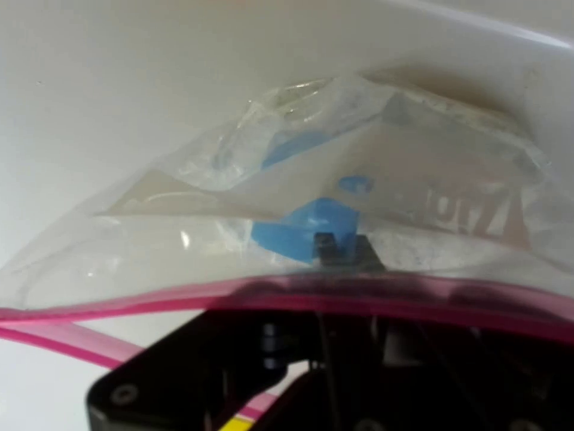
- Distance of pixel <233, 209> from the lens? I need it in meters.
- Close to 0.292m.
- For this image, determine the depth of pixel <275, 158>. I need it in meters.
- Depth: 0.295m.
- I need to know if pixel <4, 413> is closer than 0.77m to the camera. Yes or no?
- Yes
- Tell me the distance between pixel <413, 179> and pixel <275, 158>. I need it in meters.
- Roughly 0.090m in a straight line.
